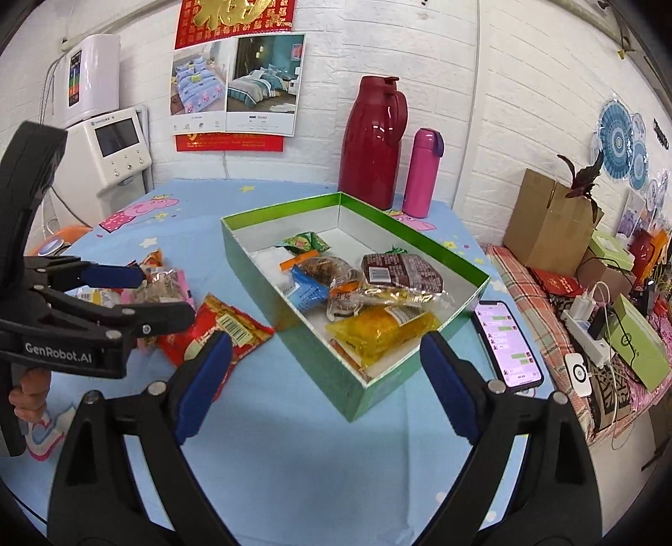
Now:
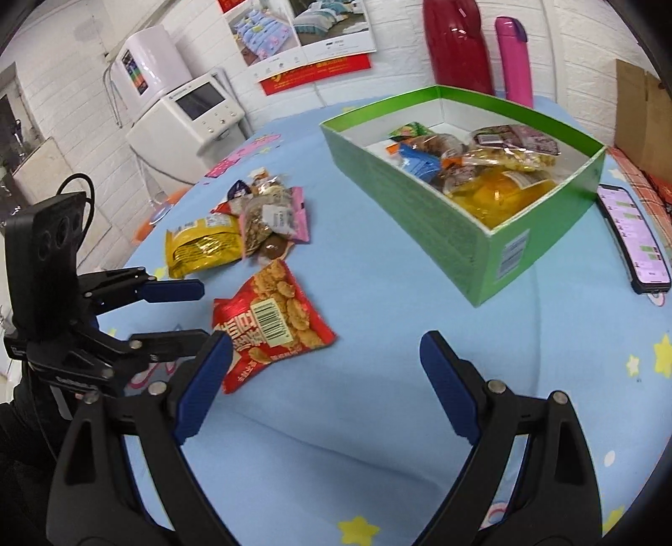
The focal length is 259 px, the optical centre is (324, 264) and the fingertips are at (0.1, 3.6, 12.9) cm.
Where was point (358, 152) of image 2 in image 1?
[251, 265]
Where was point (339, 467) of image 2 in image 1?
out of view
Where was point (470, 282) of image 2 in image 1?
[346, 406]
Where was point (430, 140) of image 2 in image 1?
[322, 265]
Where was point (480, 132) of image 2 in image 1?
[371, 260]
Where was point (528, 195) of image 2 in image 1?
[405, 330]
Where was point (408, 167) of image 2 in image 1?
[298, 292]
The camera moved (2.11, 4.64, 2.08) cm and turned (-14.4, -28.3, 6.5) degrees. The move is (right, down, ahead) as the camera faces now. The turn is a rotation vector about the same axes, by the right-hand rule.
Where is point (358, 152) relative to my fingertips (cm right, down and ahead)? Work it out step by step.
Same point in image 1: (251, 265)
Lens distortion: too large to triangulate
Estimated depth ≈ 22.6 cm
Right of the camera ≈ 3.1 cm
Down from the camera ≈ -10.5 cm
Offset = (right, down, depth) - fingertips = (3.1, -10.5, 22.6) - (0.1, 3.6, 12.9) = (3.0, -14.1, 9.7) cm
Is that point where the fingertips would close? no
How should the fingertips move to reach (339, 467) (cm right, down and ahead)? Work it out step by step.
Same point in image 1: out of view, so can't triangulate
Estimated depth ≈ 11.6 cm
Right of the camera ≈ 0.9 cm
Down from the camera ≈ 11.8 cm
Offset = (right, down, depth) - fingertips = (0.9, 11.8, 11.6) - (0.1, 3.6, 12.9) = (0.8, 8.2, -1.3) cm
Is that point where the fingertips would close? no
